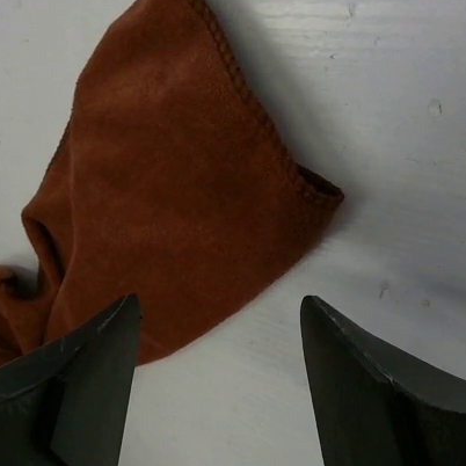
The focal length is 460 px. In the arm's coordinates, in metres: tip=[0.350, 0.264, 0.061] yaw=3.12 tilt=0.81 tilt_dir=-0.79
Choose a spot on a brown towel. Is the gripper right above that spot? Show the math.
Brown towel: at (174, 201)
Going straight down, the gripper lands at: (283, 268)
Gap right in the image: about -0.050 m
Gap up in the image: about 0.022 m
Image right, in the arm's axes = (cos(yaw), sin(yaw)) = (cos(3.12), sin(3.12)) = (-1.000, 0.022)
Image up, in the arm's axes = (-sin(yaw), cos(yaw)) = (-0.022, -1.000)
Move = gap right * image right + gap up * image up = -0.050 * (-1.000, 0.022) + 0.022 * (-0.022, -1.000) = (0.050, -0.023) m
New position = tip + move = (0.350, 0.264) + (0.050, -0.023) = (0.400, 0.241) m
Distance to move = sqrt(0.050^2 + (-0.023)^2) = 0.055 m
Lined up (within 0.02 m)? 0.055 >= 0.02, so no
